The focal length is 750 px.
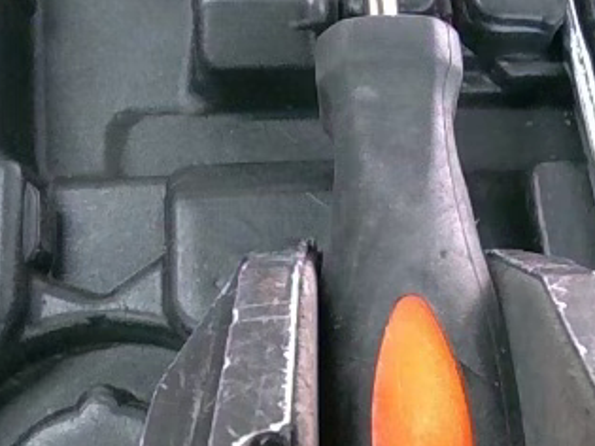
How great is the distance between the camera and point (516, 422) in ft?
0.256

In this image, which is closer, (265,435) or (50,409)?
(265,435)

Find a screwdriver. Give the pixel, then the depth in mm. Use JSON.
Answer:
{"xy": [405, 273], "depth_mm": 86}

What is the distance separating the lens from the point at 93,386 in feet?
0.370

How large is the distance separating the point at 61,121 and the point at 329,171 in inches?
1.92

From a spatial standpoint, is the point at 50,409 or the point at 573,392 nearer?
the point at 573,392

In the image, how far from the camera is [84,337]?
11.4cm

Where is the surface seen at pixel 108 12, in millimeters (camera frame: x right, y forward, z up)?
(-34, 142, 39)

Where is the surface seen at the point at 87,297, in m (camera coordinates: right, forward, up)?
(-0.031, 0.113, -0.011)

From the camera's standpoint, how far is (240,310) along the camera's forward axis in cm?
7.9

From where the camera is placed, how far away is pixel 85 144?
0.133 m

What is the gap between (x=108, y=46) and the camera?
0.459ft

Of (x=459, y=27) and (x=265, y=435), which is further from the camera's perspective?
(x=459, y=27)

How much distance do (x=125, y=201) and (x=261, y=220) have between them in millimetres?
24

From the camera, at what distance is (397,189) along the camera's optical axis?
0.093m

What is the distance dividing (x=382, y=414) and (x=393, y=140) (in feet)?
0.124

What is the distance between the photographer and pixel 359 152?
0.097m

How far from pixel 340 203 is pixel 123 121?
0.055 meters
